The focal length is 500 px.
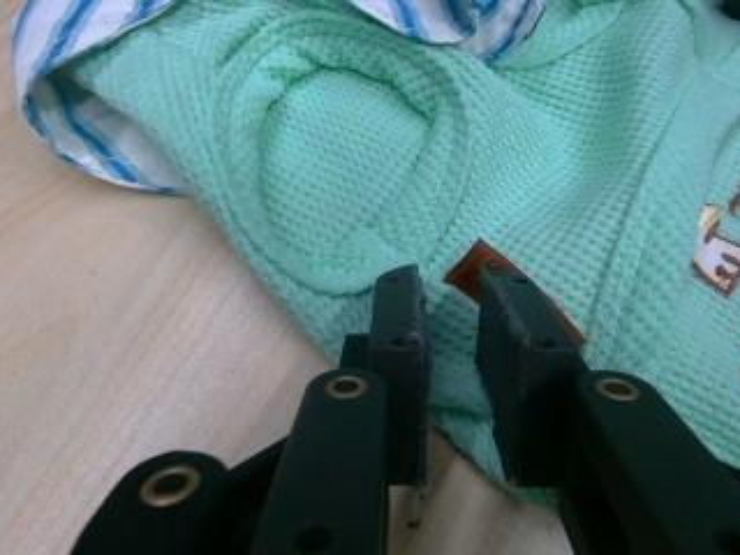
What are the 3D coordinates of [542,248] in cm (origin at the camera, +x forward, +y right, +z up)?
(9.1, 3.2, 0.5)

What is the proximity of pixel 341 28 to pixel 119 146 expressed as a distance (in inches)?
2.44

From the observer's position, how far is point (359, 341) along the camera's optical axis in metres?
0.08

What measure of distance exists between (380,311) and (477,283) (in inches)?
0.89

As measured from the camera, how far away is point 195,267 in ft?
0.39

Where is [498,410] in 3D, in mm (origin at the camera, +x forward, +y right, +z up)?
(78, 20, -21)

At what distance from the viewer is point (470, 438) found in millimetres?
86

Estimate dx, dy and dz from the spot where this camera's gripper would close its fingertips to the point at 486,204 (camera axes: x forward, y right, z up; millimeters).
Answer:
(3, 8, 23)

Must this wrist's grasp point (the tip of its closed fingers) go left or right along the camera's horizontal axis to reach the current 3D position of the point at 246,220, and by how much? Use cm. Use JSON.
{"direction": "left", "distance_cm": 4.5}

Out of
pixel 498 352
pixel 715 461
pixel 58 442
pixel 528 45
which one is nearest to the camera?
pixel 715 461

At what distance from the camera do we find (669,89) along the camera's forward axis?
11.5cm

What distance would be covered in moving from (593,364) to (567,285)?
0.01 m

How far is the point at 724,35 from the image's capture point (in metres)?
0.13

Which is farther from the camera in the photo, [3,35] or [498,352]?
[3,35]

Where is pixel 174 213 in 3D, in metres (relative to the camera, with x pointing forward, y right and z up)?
(0.125, -0.047, 0.015)

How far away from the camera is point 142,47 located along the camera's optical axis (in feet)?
0.39

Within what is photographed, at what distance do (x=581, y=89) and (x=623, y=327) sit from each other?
71 mm

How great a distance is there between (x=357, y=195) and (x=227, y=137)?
0.03 metres

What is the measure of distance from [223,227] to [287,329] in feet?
0.09

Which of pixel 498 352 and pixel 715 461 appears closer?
pixel 715 461

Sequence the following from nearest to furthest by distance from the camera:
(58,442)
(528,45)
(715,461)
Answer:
(715,461) < (58,442) < (528,45)

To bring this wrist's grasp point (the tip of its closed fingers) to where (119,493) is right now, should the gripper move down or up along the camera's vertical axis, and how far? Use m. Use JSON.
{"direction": "down", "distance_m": 0.017}

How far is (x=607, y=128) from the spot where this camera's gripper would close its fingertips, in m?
0.06

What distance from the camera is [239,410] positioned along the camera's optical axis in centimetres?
10.8

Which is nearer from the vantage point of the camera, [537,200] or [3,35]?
[537,200]

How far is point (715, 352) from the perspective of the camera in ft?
0.29

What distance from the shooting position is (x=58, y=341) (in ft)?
0.37
